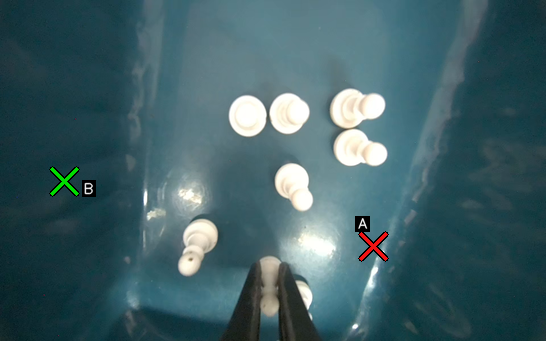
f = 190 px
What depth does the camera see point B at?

about 60 millimetres

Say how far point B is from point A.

about 136 millimetres

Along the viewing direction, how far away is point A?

about 106 millimetres

